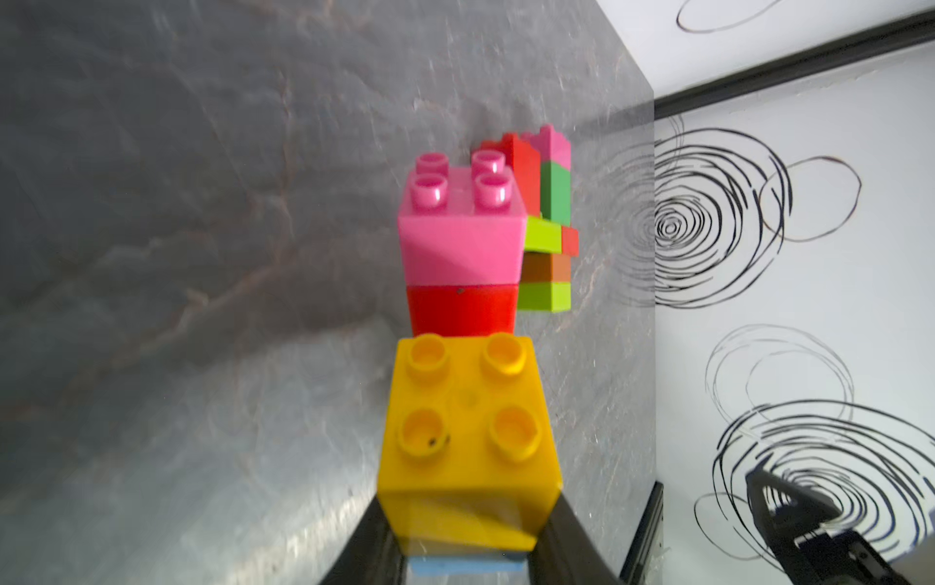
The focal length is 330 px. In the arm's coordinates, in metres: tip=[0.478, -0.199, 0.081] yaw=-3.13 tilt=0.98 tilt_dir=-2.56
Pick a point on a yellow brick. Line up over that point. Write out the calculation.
Yellow brick: at (468, 420)
Spot straight below the gripper: (334, 421)
Error right in the image ~ -0.021 m (measured parallel to the ground, though from here the point appears right of the landing spot)
Error up in the image ~ 0.026 m
Image right, in the arm's axes = (cos(yaw), sin(yaw)) = (cos(-3.13), sin(-3.13)) = (-1.000, -0.012)
Image up, in the arm's axes = (-sin(yaw), cos(yaw)) = (0.012, -1.000)
Move = error right * image right + error up * image up = -0.021 * (-1.000, -0.012) + 0.026 * (0.012, -1.000) = (0.021, -0.026) m
New position = tip + move = (0.478, -0.199) + (0.021, -0.026) = (0.499, -0.225) m
Length of the move = sqrt(0.021**2 + (-0.026)**2) = 0.033 m
Lined up before the move (within 0.02 m)? 0.033 >= 0.02, so no
